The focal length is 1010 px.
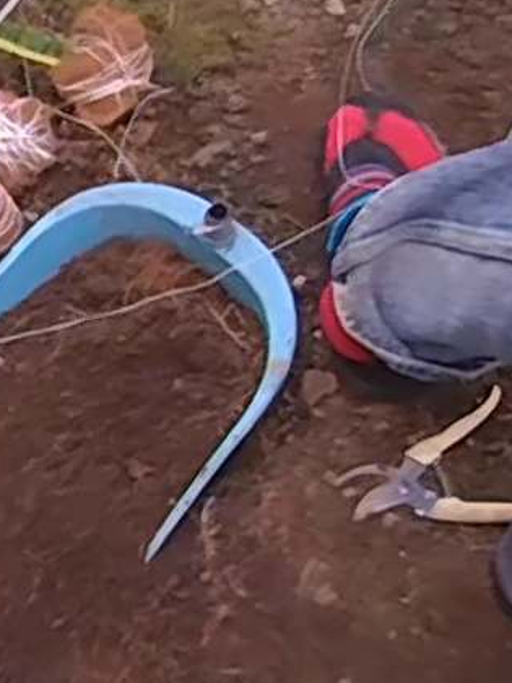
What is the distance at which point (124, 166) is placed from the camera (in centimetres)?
89.7

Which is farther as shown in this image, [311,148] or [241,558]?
[311,148]

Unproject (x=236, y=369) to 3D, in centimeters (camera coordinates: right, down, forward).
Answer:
(-1.5, 2.1, 75.8)

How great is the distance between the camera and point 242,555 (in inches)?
29.99

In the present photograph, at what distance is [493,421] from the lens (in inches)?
32.54

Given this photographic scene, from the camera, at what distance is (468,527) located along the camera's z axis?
78.1cm

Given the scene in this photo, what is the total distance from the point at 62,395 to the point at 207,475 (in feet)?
0.465

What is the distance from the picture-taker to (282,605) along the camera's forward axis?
74.9 centimetres

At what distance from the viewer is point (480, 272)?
1.916 feet

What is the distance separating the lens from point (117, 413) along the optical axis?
30.84 inches

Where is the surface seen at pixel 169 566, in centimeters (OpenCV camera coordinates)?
(-6.5, 16.8, 75.2)

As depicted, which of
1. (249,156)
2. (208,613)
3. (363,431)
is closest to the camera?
(208,613)

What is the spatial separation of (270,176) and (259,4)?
0.666 ft

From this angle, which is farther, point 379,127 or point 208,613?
point 379,127

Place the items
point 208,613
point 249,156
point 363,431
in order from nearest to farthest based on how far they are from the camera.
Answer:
point 208,613, point 363,431, point 249,156

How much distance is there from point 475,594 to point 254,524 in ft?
0.552

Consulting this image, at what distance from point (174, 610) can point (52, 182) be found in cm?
39.8

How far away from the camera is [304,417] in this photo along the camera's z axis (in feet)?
2.683

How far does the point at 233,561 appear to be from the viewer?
0.758m

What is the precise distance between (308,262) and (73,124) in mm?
245

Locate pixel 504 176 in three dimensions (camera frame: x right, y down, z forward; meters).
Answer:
(0.144, -0.097, 0.608)

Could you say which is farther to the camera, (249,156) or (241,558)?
(249,156)

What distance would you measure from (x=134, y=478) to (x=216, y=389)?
0.310ft
